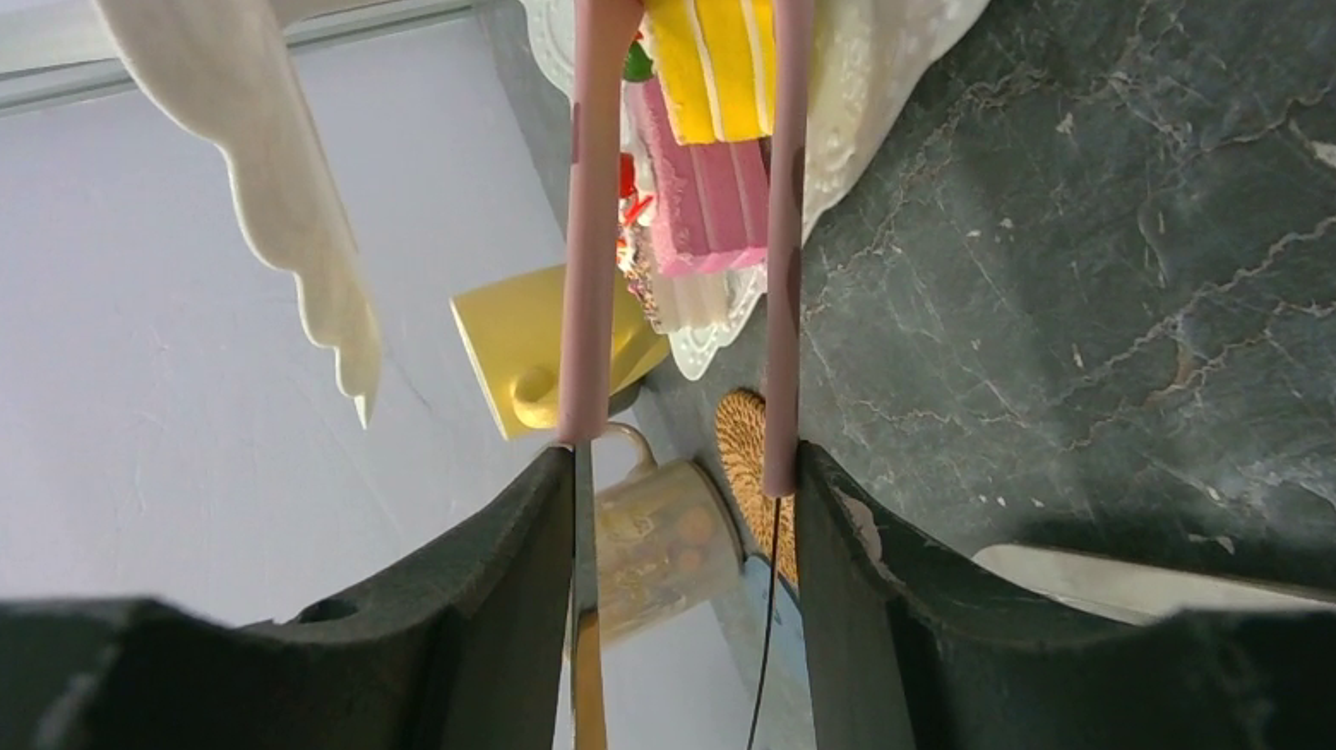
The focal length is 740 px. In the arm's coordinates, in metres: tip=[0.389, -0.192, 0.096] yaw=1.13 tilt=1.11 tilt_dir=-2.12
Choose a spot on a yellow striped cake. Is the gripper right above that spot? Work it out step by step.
Yellow striped cake: pixel (703, 41)
Where the gripper would land: (996, 337)
Offset right in the picture: about -0.062 m
Offset up in the picture: about 0.056 m
Picture right, in the arm's axes = (cos(yaw), sin(yaw)) = (cos(1.13), sin(1.13)) = (0.427, 0.904)
Picture up, in the arm's axes = (-sin(yaw), cos(yaw)) = (-0.904, 0.427)
Move = offset right * picture right + offset up * picture up = -0.062 * (0.427, 0.904) + 0.056 * (-0.904, 0.427) = (-0.077, -0.032) m
Goal = tip + move = (0.389, -0.192) + (-0.077, -0.032) = (0.312, -0.224) m
Length of the move = sqrt((-0.077)^2 + (-0.032)^2) = 0.083 m
Lined up (within 0.02 m)? 0.083 >= 0.02, so no
